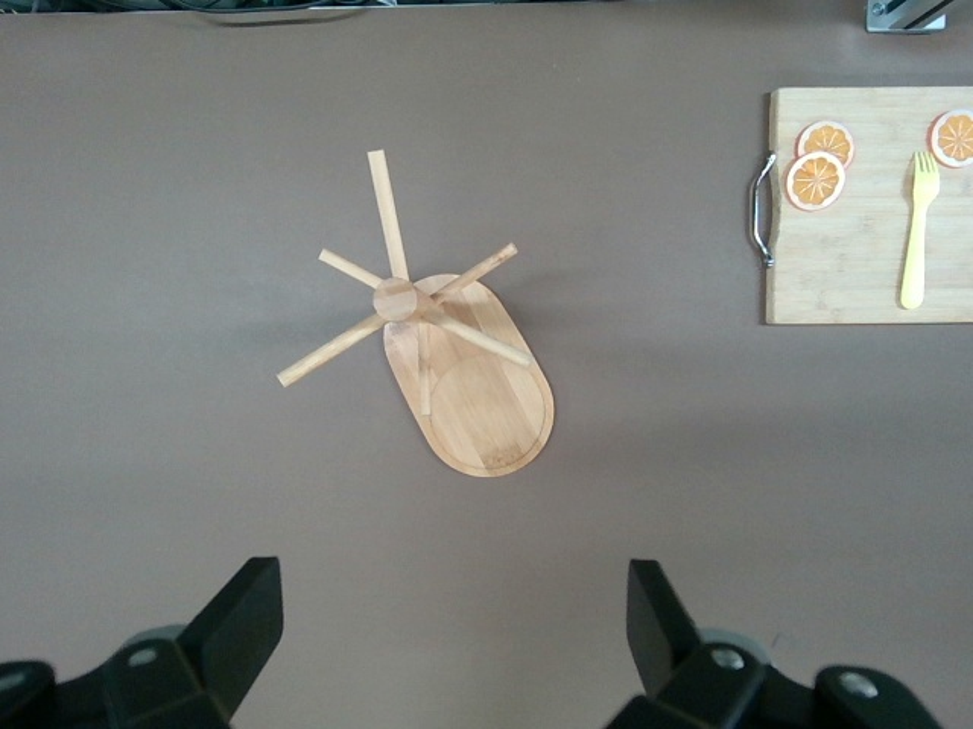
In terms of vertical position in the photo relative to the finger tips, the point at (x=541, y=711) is further down.
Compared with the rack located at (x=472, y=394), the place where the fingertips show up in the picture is lower.
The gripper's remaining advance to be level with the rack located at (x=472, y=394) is 44.9 centimetres.
